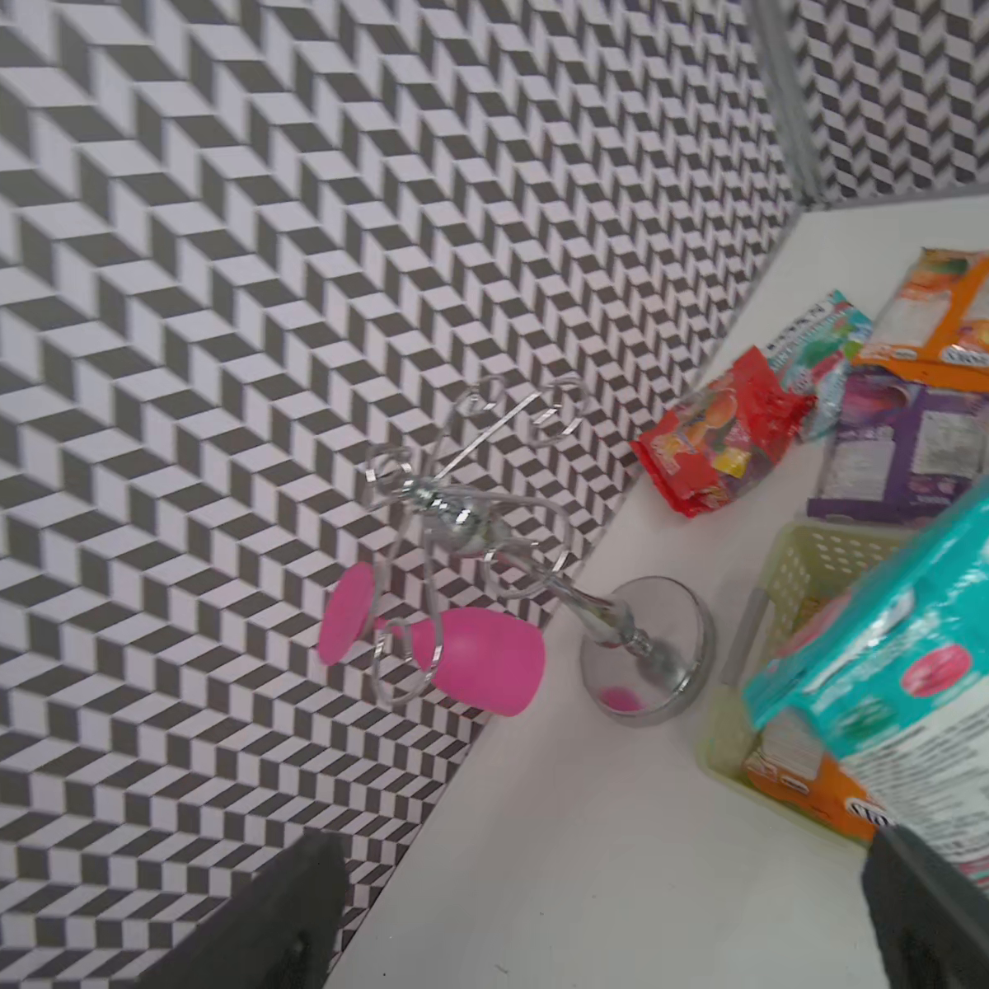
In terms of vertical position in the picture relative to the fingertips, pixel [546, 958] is further down.
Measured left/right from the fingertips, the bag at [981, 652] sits 115 mm to the right.
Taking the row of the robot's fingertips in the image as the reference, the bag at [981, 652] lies above it.
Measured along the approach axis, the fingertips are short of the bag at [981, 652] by 65 mm.
